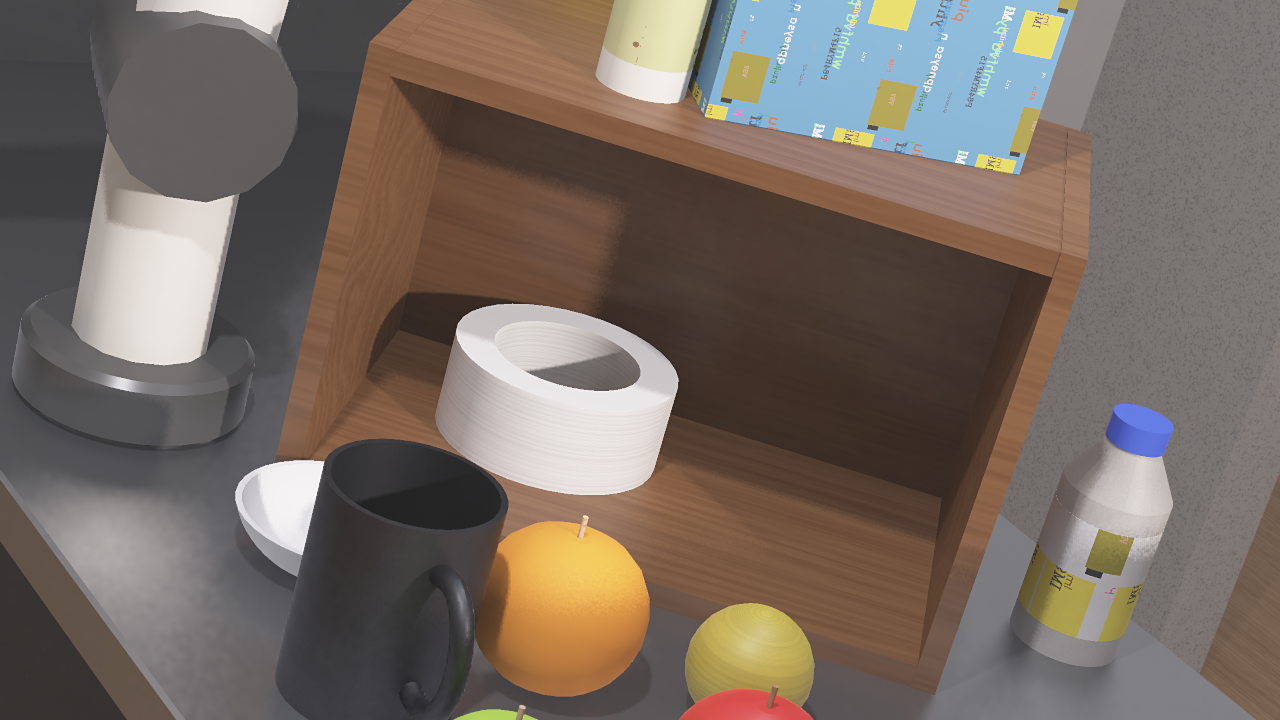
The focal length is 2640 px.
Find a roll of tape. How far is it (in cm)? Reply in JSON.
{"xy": [549, 416], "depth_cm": 128.3}
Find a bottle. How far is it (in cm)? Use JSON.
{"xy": [1097, 542], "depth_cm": 127.5}
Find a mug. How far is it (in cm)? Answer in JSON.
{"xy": [390, 583], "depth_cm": 105.1}
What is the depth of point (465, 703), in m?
1.126
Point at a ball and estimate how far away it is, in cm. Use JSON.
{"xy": [750, 654], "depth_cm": 113.0}
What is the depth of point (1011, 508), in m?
3.534
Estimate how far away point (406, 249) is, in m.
1.368
